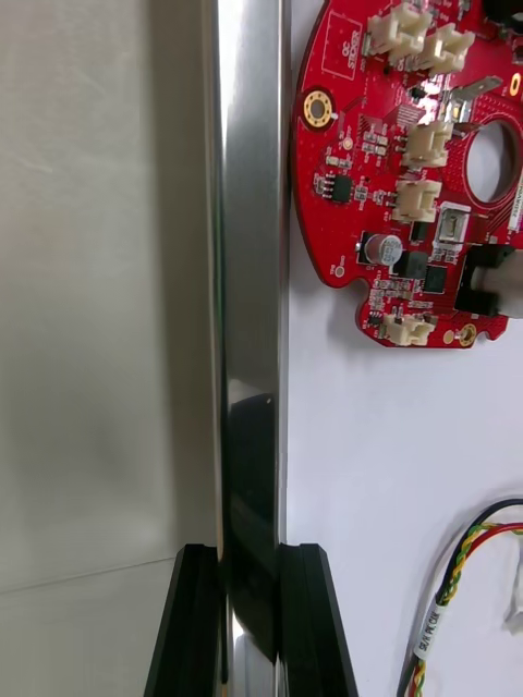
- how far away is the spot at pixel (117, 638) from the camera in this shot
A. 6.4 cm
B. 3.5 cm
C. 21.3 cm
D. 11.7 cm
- D. 11.7 cm
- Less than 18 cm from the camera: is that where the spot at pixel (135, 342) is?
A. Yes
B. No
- A. Yes
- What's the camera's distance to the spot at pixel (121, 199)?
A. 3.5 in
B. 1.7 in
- A. 3.5 in
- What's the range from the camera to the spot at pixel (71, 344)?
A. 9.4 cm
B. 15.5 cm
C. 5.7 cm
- A. 9.4 cm
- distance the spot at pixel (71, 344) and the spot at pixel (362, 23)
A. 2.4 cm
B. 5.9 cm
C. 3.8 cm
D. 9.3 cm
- D. 9.3 cm
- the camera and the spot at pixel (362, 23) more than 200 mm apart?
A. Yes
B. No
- B. No
